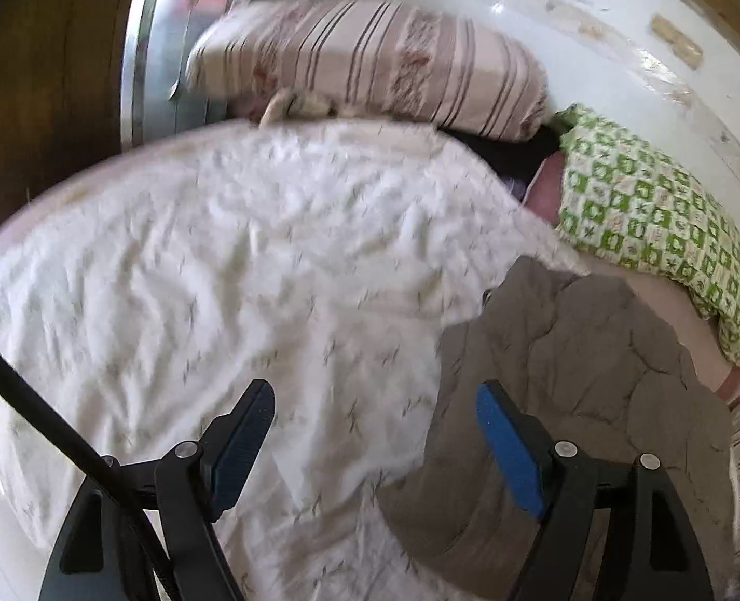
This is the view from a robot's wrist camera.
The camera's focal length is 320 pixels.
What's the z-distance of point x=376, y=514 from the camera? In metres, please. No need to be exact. 0.17 m
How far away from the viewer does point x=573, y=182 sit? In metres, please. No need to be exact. 0.47 m
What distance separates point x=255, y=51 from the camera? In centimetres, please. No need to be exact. 46 cm
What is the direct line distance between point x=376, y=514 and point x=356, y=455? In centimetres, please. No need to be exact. 4 cm
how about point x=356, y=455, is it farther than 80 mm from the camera Yes
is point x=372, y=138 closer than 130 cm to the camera Yes
